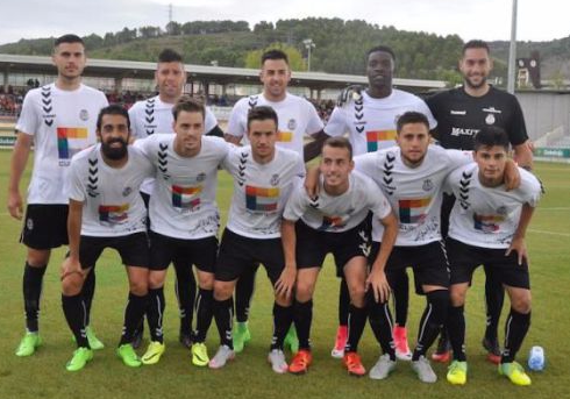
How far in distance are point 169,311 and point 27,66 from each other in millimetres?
50251

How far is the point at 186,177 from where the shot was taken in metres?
4.73

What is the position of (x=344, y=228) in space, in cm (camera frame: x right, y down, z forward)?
(45, 22, 485)

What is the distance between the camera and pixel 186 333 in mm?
5094

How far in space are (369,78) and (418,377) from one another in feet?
7.72

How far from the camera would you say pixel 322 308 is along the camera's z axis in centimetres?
632

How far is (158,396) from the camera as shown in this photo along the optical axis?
3.99m

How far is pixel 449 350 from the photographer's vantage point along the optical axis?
5.17 meters

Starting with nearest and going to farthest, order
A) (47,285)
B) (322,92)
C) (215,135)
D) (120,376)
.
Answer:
(120,376) → (215,135) → (47,285) → (322,92)

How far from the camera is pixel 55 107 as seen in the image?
4867 mm

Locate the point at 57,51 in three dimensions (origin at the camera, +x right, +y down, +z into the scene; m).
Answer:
(-1.78, -1.16, 4.89)

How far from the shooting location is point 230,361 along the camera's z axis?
15.5 ft

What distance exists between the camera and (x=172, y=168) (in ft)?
15.4

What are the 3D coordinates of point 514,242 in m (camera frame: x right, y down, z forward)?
(1.68, 0.31, 4.80)

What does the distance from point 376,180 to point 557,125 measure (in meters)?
53.4

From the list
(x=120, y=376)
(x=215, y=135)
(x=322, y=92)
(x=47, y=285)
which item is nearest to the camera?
(x=120, y=376)

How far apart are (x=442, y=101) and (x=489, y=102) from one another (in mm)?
355

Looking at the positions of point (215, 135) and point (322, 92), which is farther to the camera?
point (322, 92)

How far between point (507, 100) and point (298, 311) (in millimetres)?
2365

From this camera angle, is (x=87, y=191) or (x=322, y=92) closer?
(x=87, y=191)

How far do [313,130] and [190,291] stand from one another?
67.8 inches

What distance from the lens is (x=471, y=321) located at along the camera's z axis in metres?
6.02

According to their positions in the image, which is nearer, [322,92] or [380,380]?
[380,380]
